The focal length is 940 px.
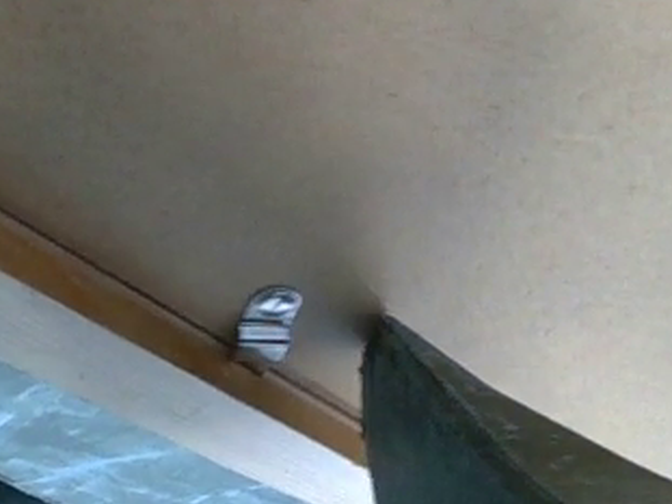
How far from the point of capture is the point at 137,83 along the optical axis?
0.384 ft

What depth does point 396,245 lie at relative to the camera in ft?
0.503

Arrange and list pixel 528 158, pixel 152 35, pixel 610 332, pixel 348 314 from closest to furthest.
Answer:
pixel 152 35, pixel 528 158, pixel 348 314, pixel 610 332

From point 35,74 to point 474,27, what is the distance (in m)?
0.056

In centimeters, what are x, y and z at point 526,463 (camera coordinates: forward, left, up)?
(9.0, -1.7, -1.9)

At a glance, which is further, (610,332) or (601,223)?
(610,332)

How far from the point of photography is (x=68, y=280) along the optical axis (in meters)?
0.138

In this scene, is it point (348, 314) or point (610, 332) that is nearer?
point (348, 314)

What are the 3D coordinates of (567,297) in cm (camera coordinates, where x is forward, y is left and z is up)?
(17.5, -4.0, -0.8)

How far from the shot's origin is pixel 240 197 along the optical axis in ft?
0.452

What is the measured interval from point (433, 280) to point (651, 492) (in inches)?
3.13

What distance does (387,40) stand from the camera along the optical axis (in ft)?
0.397

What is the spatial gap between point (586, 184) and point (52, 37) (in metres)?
0.085

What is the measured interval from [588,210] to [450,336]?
36mm

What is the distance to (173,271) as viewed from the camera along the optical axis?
147 millimetres

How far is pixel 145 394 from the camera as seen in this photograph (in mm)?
156

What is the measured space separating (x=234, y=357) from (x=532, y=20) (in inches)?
2.98

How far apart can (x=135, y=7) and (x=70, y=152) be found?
2.5 centimetres

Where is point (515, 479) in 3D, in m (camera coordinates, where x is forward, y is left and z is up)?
(0.086, -0.015, -0.020)

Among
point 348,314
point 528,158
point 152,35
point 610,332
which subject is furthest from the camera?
point 610,332

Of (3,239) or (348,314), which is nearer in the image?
(3,239)

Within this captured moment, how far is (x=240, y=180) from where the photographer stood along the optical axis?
13.5cm

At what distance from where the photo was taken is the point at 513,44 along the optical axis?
4.98 inches
